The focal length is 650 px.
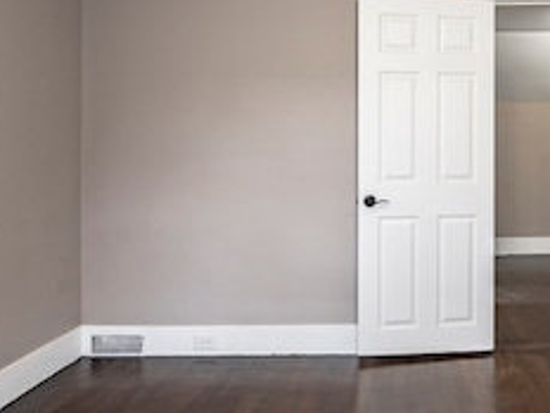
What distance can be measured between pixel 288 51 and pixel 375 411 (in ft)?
6.87

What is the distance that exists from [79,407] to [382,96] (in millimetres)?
2183

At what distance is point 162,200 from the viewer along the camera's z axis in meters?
4.15

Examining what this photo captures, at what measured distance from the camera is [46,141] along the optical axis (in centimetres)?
386

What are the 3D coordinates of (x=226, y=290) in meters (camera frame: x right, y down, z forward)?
(-0.24, 0.49, 4.11)

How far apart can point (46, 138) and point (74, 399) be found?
1350 millimetres

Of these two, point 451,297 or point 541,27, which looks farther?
point 541,27

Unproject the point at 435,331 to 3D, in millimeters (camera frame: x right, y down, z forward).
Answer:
(959, 734, 3786)

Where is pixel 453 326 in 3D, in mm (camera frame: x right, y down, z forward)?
(1072, 711, 3772)

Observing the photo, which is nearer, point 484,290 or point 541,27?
point 484,290

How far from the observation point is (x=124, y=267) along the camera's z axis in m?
4.22

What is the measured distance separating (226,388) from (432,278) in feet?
4.13

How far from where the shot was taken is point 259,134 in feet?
13.1

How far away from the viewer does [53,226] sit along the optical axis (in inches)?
156

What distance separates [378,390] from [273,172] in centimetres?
142

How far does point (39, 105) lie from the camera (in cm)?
376

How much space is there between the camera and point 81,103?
4.17 m

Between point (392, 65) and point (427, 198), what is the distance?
2.67 ft

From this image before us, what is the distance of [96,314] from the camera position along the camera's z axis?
4.27m

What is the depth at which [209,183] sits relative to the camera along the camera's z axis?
4.09m
